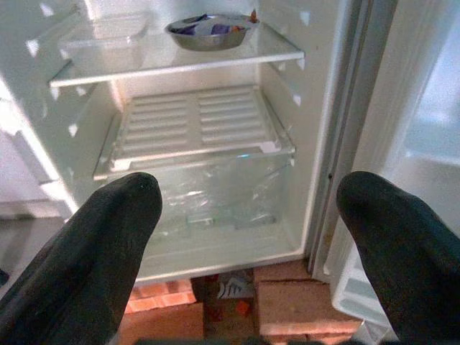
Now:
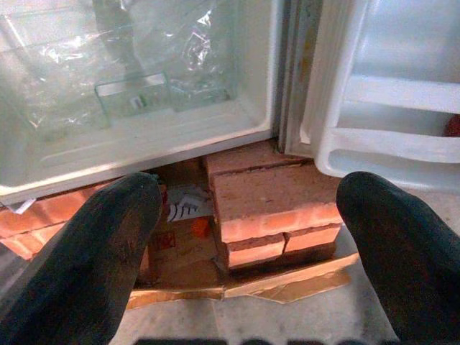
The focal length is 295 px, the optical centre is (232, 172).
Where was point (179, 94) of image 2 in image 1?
[239, 219]
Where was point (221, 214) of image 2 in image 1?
[261, 317]
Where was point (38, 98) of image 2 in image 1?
hidden
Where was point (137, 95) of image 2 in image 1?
[211, 217]
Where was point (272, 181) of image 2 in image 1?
[300, 295]
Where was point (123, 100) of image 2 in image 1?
[201, 220]
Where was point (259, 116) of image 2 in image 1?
[295, 243]
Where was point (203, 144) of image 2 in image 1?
[254, 261]
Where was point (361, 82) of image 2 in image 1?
[356, 274]
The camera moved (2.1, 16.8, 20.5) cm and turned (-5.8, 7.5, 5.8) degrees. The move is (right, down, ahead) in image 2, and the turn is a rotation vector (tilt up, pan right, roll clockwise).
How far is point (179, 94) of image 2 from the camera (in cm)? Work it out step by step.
Same point in image 1: (239, 219)
Lens distortion: small
Corrected for the turn = (239, 219) rotated by (5.8, -7.5, -5.8) degrees = (204, 190)
Parallax in y = 190 − 94 = 96 px
Pixels from centre = 190 − 172 = 18 px
Depth = (focal length × move down − pixels from centre × move ahead) ÷ parallax = (295 × 16.8 − 18 × 20.5) ÷ 96 = (4956 − 369) ÷ 96 = 4587 ÷ 96 = 47.8 cm
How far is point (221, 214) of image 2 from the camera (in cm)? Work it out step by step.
Same point in image 1: (261, 317)
Lens distortion: small
Corrected for the turn = (261, 317) rotated by (5.8, -7.5, -5.8) degrees = (234, 279)
Parallax in y = 279 − 214 = 65 px
Pixels from centre = 279 − 172 = 107 px
Depth = (focal length × move down − pixels from centre × move ahead) ÷ parallax = (295 × 16.8 − 107 × 20.5) ÷ 65 = (4956 − 2193.5) ÷ 65 = 2762.5 ÷ 65 = 42.5 cm
